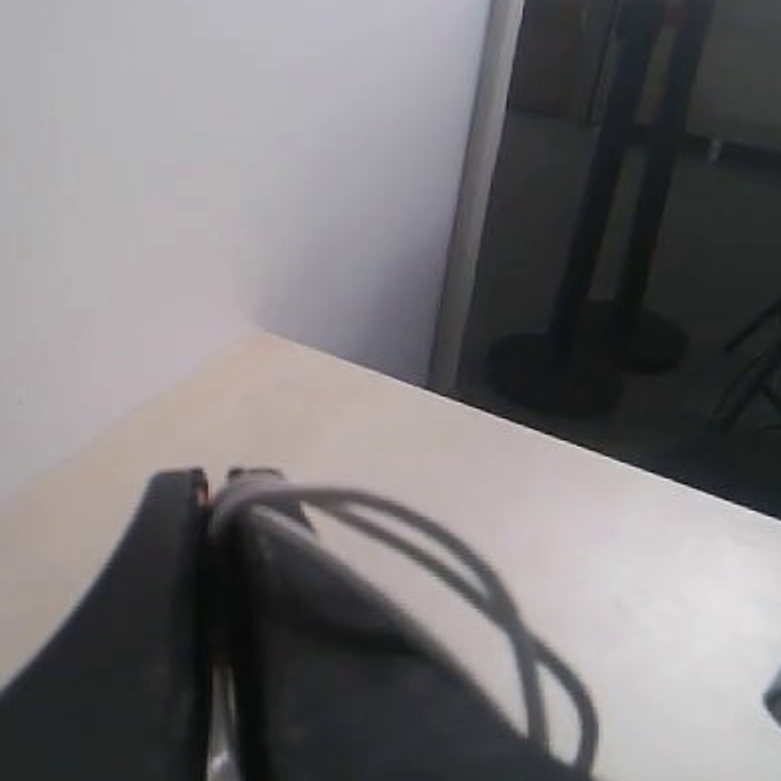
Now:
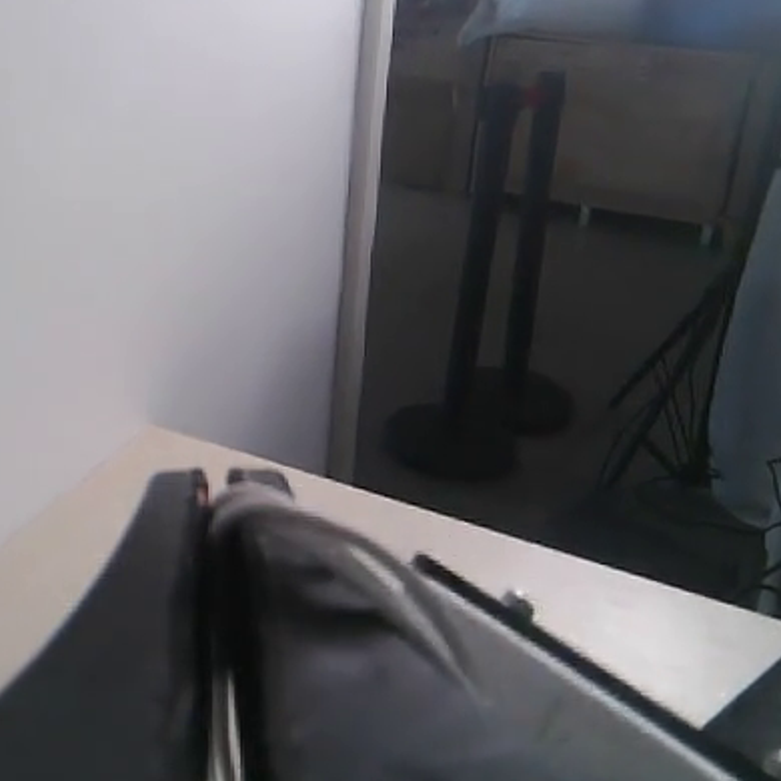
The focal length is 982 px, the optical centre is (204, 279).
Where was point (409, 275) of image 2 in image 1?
[521, 203]
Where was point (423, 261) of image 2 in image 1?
[536, 190]
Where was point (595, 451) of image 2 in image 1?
[708, 394]
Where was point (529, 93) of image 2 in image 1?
[673, 11]
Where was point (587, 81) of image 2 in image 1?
[734, 4]
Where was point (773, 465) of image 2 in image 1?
out of view
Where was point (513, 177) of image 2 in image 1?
[645, 103]
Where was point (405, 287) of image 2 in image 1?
[515, 215]
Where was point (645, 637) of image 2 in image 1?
[768, 576]
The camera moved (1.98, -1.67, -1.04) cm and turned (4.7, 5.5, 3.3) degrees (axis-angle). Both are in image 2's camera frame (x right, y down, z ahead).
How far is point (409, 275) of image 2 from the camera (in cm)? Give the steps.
Match in image 1: (521, 203)
Lens distortion: small
Corrected for the turn = (521, 203) rotated by (-4.7, -5.5, -3.3) degrees = (416, 270)
Disparity in x = 416 - 409 = 7 px, too small to triangulate
Depth by eye ≈ 357.0 cm
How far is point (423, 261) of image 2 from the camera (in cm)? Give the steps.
Match in image 1: (536, 190)
Lens distortion: small
Corrected for the turn = (536, 190) rotated by (-4.7, -5.5, -3.3) degrees = (430, 256)
Disparity in x = 430 - 423 = 7 px, too small to triangulate
Depth by eye ≈ 370.6 cm
